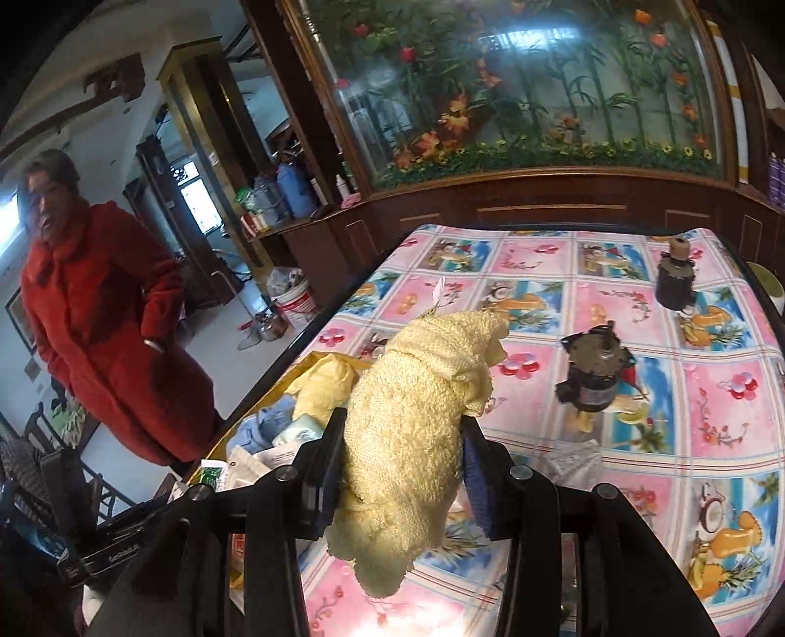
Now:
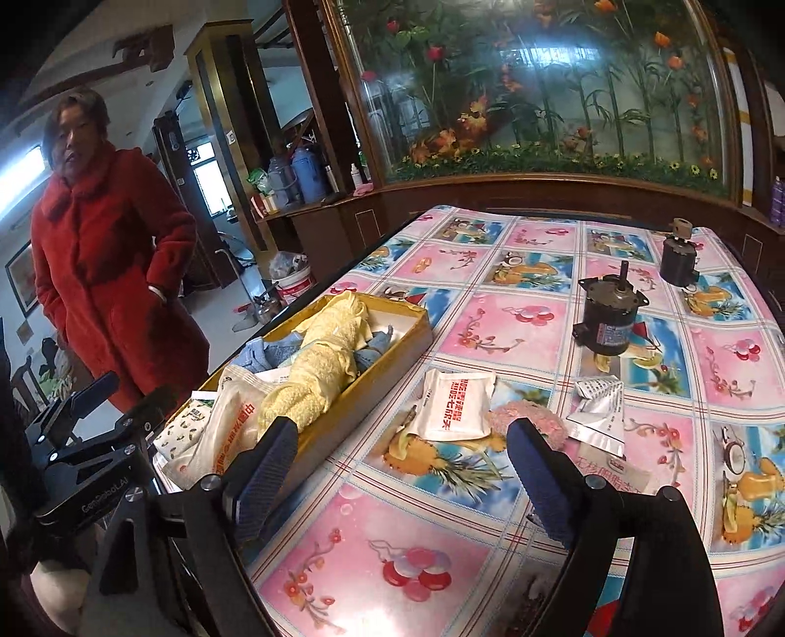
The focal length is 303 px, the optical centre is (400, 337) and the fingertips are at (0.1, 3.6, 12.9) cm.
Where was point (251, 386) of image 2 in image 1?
[251, 470]
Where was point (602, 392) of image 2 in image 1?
[575, 468]
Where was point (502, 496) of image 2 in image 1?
[476, 562]
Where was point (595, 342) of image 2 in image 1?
[579, 402]
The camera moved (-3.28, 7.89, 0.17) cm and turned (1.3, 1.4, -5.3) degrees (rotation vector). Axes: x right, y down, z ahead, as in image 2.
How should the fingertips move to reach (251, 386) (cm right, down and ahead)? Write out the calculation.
Same point in image 1: (251, 470)
Lens distortion: too large to triangulate
Depth ≈ 23.7 cm
Right of the camera ≈ -12.9 cm
Down from the camera ≈ 4.2 cm
From the fingertips = (right, down, depth) - fingertips = (-12.9, 4.2, 23.7) - (0.1, 3.6, 12.9) = (-13.0, 0.6, 10.8) cm
Between the fingers? no
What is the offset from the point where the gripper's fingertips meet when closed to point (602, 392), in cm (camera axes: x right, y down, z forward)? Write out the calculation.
Same point in image 1: (575, 468)
Lens distortion: too large to triangulate
Depth ≈ 19.7 cm
Right of the camera ≈ 15.9 cm
Down from the camera ≈ 4.4 cm
From the fingertips = (right, down, depth) - fingertips = (15.9, 4.4, 19.7) - (0.1, 3.6, 12.9) = (15.8, 0.8, 6.8) cm
Between the fingers? no
